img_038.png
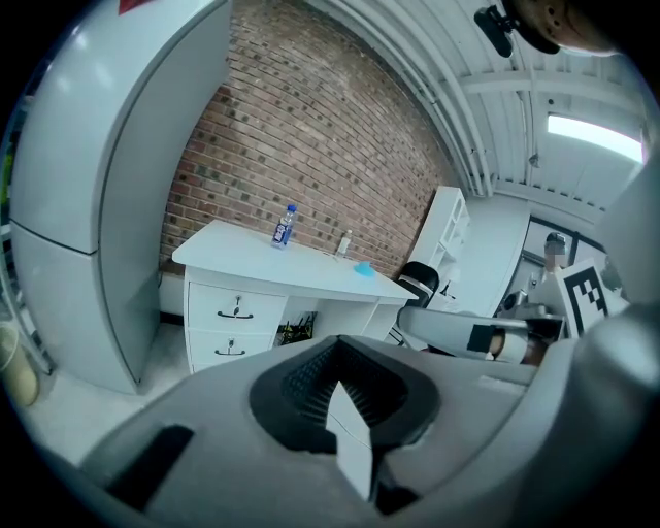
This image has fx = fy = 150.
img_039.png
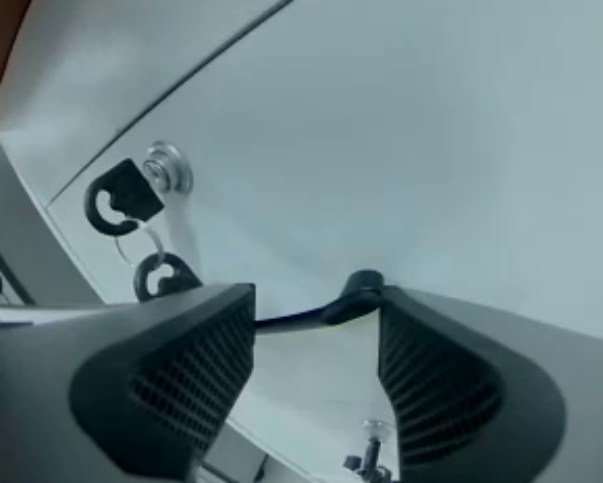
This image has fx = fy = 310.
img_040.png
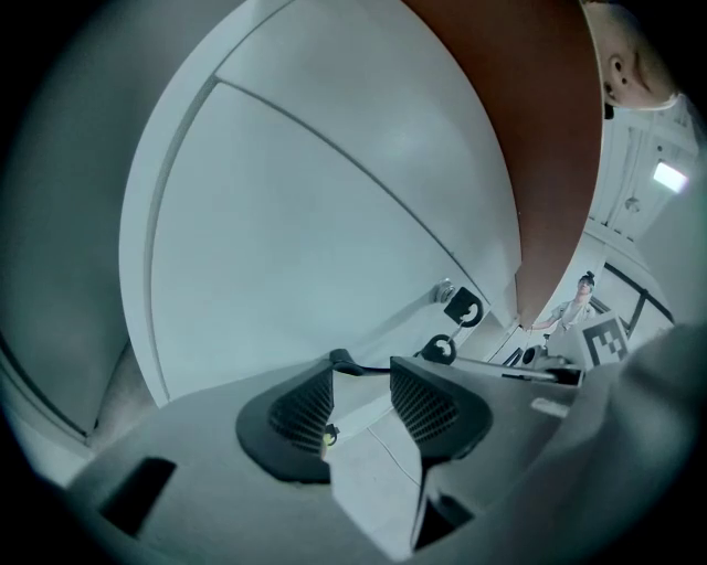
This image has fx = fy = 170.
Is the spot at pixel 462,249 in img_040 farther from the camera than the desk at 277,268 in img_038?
Nope.
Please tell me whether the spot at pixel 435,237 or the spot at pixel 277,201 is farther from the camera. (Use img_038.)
The spot at pixel 435,237.
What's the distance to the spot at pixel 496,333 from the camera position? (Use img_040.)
0.52 m.
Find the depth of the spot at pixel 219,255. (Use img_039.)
0.14 m.
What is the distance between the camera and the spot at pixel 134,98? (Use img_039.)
0.10 m.
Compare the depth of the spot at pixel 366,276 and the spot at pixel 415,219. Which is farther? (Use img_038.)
The spot at pixel 415,219.
